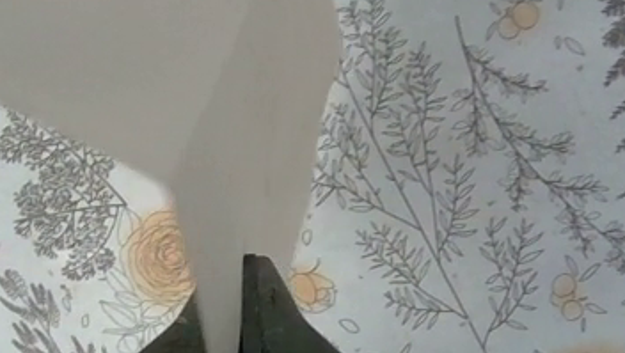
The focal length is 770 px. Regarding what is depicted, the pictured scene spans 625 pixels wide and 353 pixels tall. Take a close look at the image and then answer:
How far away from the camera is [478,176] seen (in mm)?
303

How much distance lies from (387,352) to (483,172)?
81 millimetres

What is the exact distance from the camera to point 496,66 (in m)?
0.298

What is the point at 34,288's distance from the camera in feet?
1.019

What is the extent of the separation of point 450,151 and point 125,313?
0.479ft

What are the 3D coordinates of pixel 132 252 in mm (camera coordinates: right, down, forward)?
(-74, 31, 308)

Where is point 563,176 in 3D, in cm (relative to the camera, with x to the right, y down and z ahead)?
(9.5, 0.0, 30.3)

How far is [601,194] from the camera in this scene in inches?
11.96

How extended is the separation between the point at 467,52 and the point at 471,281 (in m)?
0.089

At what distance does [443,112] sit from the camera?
301 millimetres

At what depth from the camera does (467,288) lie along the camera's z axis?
30.9 cm

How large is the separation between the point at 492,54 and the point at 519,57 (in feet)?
0.033

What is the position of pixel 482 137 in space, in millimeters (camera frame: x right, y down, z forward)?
(64, -15, 302)

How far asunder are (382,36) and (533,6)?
0.187 feet

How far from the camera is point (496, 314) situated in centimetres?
31.0

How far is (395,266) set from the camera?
30.8cm

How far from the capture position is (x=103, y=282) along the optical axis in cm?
31.0
